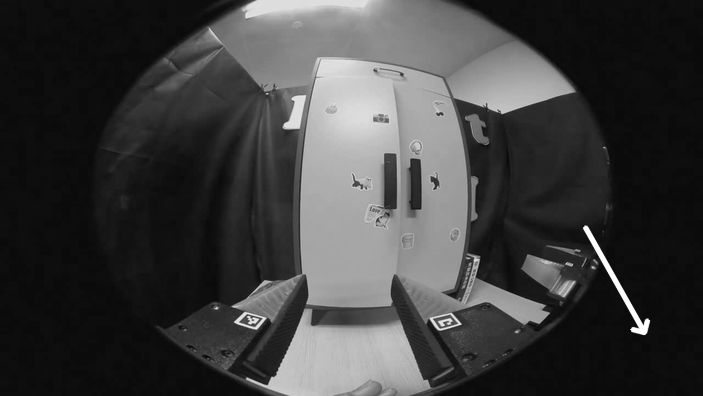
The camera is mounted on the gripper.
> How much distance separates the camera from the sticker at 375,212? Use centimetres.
about 42.9 cm
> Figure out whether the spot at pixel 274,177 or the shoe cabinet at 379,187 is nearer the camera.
the shoe cabinet at 379,187
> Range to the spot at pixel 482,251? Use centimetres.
about 91.2 cm
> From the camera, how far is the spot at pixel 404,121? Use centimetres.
about 45.9 cm
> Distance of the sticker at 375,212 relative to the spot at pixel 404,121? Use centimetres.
about 31.7 cm
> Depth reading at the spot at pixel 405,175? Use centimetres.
about 44.9 cm
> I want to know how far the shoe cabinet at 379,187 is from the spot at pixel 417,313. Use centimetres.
about 37.1 cm
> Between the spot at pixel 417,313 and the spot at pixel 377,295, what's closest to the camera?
the spot at pixel 417,313
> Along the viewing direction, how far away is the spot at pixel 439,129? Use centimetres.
about 47.0 cm
